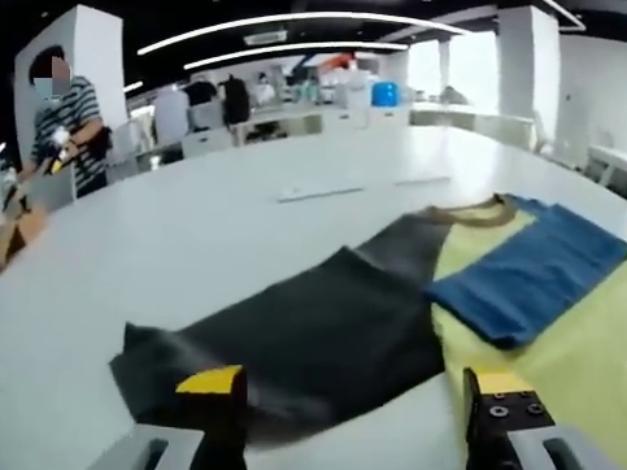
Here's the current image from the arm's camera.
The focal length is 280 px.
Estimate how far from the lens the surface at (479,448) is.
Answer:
Around 5.2 centimeters
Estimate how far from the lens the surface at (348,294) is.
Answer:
Around 21.1 centimeters
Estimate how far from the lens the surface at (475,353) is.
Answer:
Around 13.8 centimeters
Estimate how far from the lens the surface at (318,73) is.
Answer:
Around 520.9 centimeters
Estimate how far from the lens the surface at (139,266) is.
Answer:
Around 30.2 centimeters
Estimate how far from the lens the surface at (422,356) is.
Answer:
Around 14.8 centimeters
